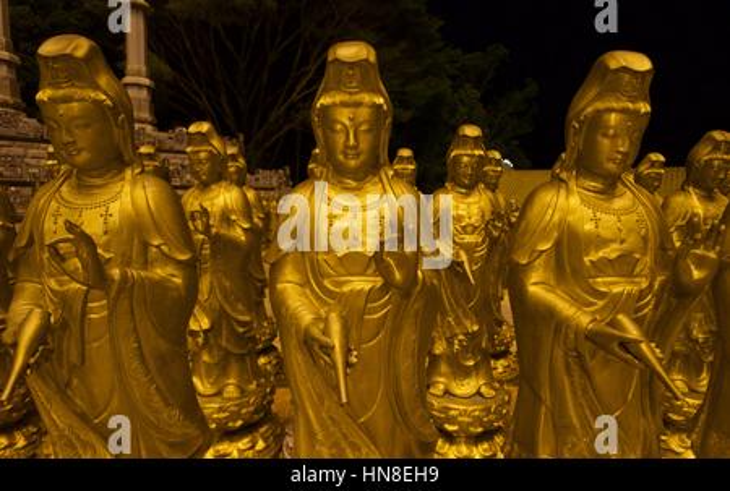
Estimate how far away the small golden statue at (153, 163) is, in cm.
380.1
